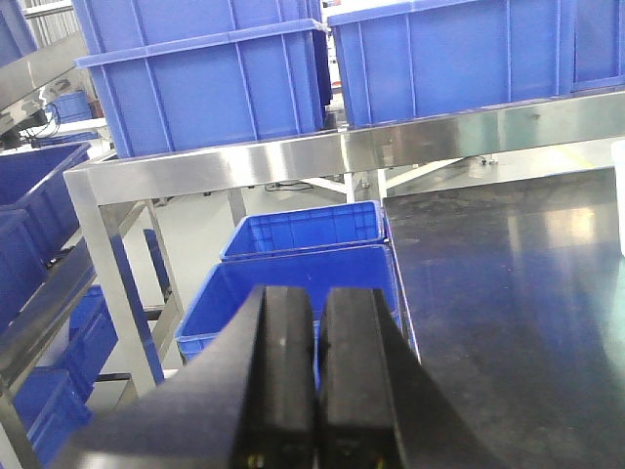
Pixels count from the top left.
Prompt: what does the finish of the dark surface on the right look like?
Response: shiny, with reflections

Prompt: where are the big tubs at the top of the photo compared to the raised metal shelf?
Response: on top of it

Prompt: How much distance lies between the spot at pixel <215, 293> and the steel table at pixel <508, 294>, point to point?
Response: 30.1in

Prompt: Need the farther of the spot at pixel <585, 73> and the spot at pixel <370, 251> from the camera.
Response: the spot at pixel <370, 251>

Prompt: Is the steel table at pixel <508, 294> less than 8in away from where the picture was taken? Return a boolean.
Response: false

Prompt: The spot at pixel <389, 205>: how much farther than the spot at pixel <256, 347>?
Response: 22.9in

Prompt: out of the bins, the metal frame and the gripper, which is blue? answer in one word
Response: bins

